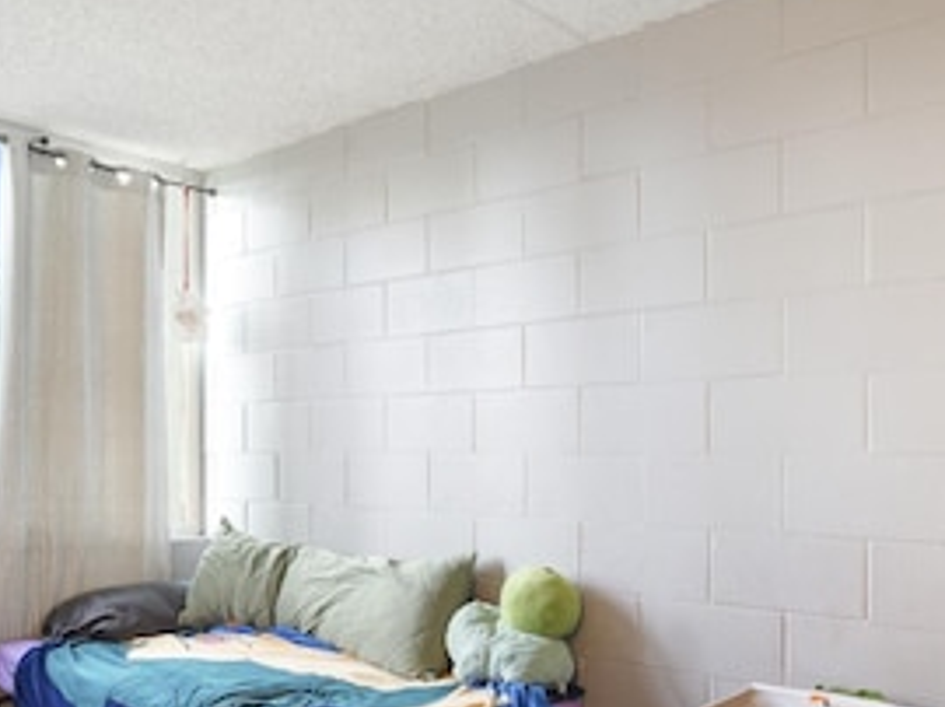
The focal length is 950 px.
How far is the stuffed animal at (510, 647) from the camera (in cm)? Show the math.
Opposite edges: (445, 640), (574, 651)
True size ~ 38.6 cm
Apparent size = sqrt((574 - 445)**2 + (651 - 640)**2) = 129 px
Distance from the camera = focal length * true size / apparent size = 950 * 38.6 / 129 = 284.3 cm
